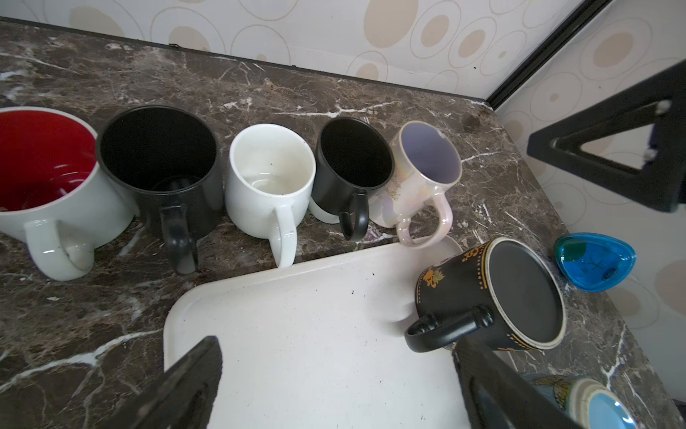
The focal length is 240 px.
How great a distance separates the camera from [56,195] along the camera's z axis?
0.715 feet

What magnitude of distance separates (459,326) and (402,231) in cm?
13.0

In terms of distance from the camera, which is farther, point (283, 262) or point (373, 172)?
point (373, 172)

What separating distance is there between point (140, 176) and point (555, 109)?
2.756 feet

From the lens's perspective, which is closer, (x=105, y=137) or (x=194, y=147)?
(x=105, y=137)

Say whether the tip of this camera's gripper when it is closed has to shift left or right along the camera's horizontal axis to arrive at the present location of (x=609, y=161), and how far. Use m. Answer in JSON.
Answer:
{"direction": "right", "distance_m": 0.169}

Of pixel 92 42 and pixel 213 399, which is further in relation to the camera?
pixel 92 42

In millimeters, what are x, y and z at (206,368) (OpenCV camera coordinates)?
(-47, 50, 83)

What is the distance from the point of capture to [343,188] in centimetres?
24.0

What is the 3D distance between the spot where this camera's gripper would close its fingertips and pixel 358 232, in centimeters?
15.6

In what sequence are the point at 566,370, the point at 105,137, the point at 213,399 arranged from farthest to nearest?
1. the point at 566,370
2. the point at 105,137
3. the point at 213,399

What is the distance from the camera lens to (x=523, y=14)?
1.673 feet

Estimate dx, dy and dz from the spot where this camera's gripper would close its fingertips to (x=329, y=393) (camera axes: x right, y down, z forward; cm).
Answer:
(-1.0, 11.5, 14.5)

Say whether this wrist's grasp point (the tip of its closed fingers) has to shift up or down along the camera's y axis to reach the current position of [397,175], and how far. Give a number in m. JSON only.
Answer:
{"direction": "up", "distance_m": 0.093}

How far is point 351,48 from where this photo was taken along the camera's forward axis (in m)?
0.475

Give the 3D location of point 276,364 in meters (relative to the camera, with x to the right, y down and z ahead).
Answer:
(-0.063, 0.136, 0.233)

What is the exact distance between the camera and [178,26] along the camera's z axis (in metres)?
0.366

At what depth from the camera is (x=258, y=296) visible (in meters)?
0.252

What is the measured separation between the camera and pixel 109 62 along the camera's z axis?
12.15 inches

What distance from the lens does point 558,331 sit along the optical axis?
0.230 m

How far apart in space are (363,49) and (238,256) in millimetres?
446

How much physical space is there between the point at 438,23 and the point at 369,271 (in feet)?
1.593

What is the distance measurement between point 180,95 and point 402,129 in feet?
0.980

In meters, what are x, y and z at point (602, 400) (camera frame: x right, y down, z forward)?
(0.228, 0.150, 0.207)

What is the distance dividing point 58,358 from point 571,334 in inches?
25.38

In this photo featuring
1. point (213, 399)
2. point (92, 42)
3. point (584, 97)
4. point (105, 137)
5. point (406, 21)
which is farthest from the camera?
point (584, 97)

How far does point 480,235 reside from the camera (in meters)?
0.422
